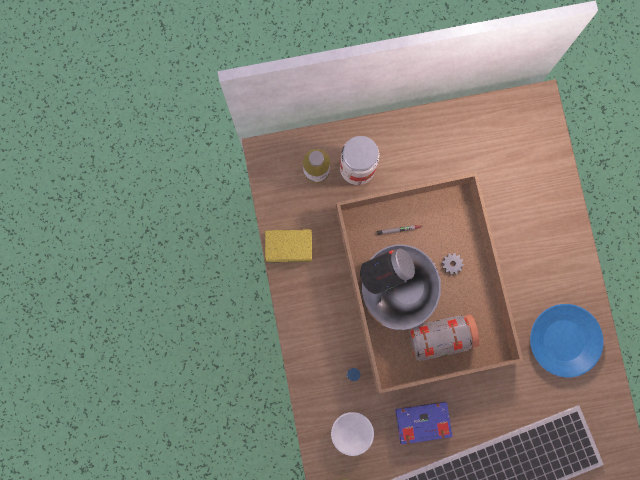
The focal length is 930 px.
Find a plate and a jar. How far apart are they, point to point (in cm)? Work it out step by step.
Plate: pixel (566, 340), depth ≈ 195.7 cm
Jar: pixel (444, 337), depth ≈ 188.4 cm
Offset across the image ≈ 26.7 cm
Depth offset = 195.7 − 188.4 = 7.3 cm
Straight-line distance = √(offset across the image² + depth offset²) = √(26.7² + 7.3²) = 27.7 cm
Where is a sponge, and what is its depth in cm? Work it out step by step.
Pixel: (288, 245)
Opposite edges: (265, 246), (311, 246)
Size in pixels = 311 − 265 = 46 px
True size ≈ 9.7 cm
Distance = focal length × true size / size in pixels = 930 × 9.7 / 46 = 196.1 cm
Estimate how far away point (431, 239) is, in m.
1.987
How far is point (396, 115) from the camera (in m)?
2.027
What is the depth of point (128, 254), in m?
2.803
